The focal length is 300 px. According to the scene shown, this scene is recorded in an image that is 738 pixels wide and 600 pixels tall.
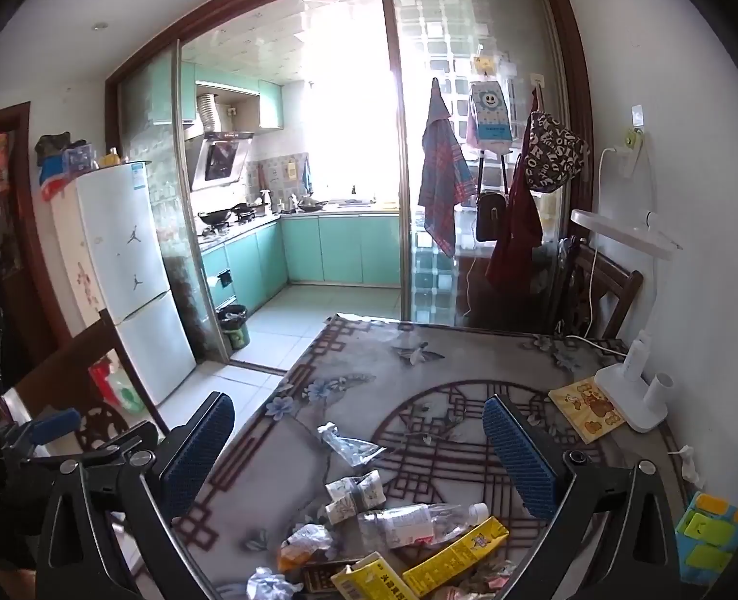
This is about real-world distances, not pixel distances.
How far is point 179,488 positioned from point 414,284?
131.7cm

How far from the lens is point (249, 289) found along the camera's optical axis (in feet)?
8.306

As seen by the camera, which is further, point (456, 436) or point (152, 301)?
point (152, 301)

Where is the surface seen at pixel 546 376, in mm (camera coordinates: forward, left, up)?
(576, -407, -173)

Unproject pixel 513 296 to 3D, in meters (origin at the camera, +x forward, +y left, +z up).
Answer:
(1.192, -0.631, 0.017)

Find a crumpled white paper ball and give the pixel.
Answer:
(270, 590)

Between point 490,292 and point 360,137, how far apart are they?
2.439 metres

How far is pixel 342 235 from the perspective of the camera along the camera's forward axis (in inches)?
110.90

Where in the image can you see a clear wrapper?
(350, 445)

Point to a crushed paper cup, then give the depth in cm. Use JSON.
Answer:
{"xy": [357, 493], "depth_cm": 33.0}

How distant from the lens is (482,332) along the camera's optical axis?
0.765 m

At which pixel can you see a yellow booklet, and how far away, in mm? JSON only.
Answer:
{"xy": [587, 408], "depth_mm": 457}

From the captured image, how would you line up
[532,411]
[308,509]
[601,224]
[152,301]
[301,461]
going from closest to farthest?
[601,224] → [308,509] → [301,461] → [532,411] → [152,301]

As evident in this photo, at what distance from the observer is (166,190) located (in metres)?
1.456

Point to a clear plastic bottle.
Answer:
(420, 517)

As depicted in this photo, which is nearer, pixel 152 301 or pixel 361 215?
pixel 152 301

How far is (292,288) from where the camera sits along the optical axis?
3.120 m

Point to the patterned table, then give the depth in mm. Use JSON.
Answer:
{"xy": [459, 355], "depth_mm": 681}

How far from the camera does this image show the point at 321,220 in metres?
2.795

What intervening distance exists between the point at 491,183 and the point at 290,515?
1188 mm

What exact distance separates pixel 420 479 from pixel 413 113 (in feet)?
3.880

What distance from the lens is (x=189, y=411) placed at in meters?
1.467

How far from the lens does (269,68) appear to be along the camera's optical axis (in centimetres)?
212.3
